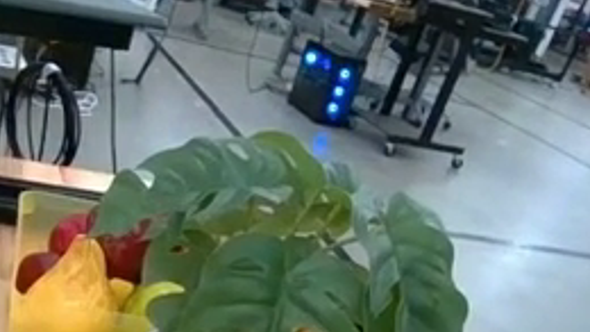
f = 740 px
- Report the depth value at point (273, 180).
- Around 0.382 m.
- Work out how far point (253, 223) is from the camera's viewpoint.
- Around 0.367 m.
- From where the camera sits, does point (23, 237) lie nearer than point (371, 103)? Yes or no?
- Yes.
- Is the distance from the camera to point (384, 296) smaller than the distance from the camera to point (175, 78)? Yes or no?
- Yes.
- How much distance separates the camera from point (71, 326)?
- Around 0.490 m.
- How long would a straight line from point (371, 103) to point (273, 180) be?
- Around 5.137 m.
